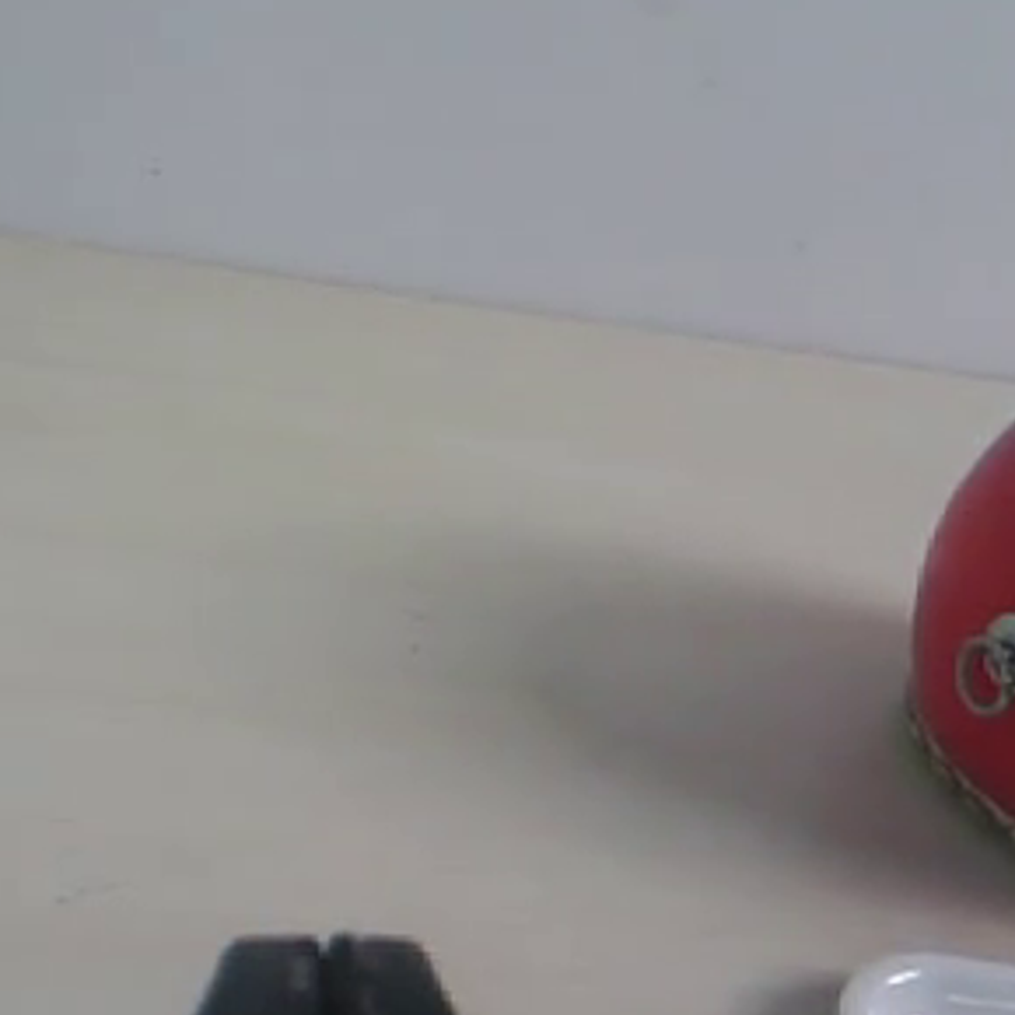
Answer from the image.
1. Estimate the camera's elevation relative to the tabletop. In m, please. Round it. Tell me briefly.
The camera is at 0.27 m.
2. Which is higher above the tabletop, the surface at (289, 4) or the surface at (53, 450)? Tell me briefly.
It's the surface at (289, 4).
